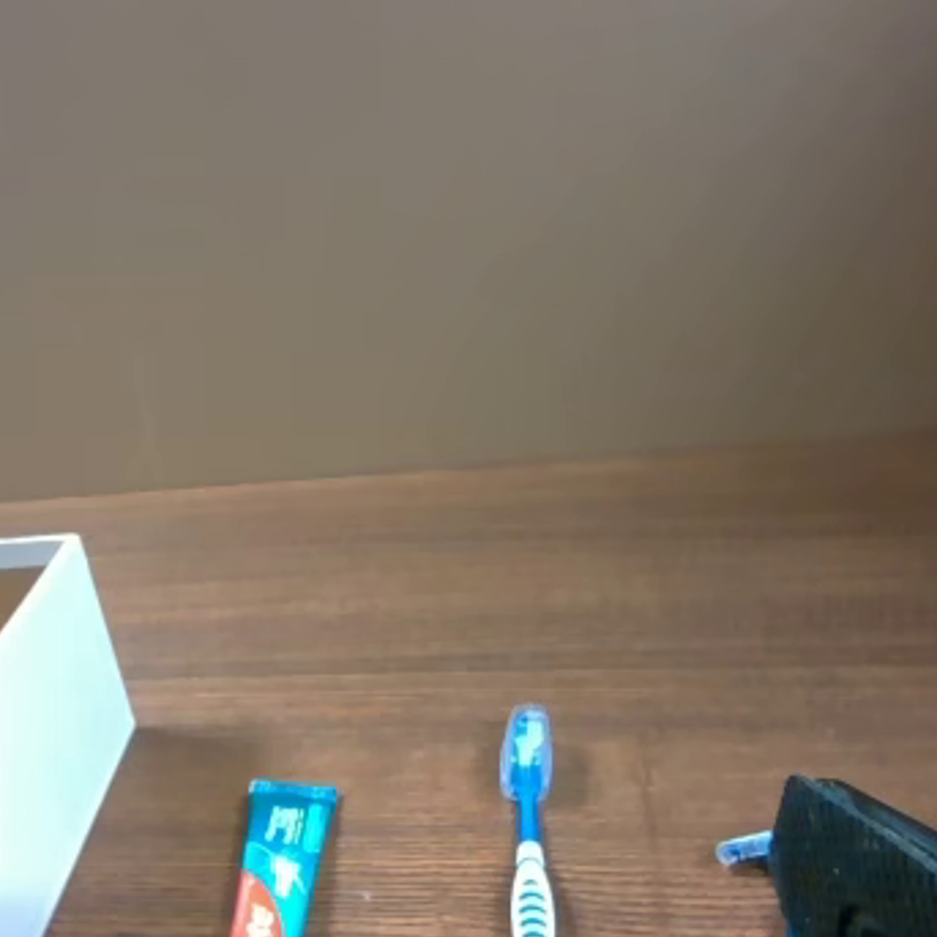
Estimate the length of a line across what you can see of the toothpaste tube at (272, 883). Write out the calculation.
Physical span ≈ 2.4 cm
Edges: (242, 879), (312, 890)
Span in pixels = √((312 − 242)² + (890 − 879)²) = 71 px
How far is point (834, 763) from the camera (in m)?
0.338
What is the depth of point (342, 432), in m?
0.621
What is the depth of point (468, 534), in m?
0.534
